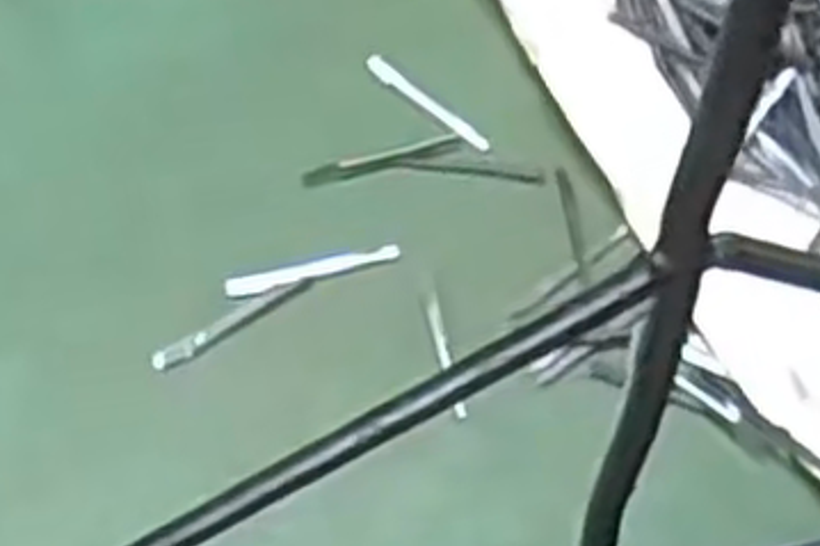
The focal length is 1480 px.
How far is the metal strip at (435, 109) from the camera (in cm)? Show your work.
Edges: (366, 57), (489, 151)
Actual size ~ 6.4 cm
Apparent size = sqrt((489 - 366)**2 + (151 - 57)**2) = 155 px
Depth = focal length * actual size / apparent size = 1480 * 6.4 / 155 = 61.1 cm
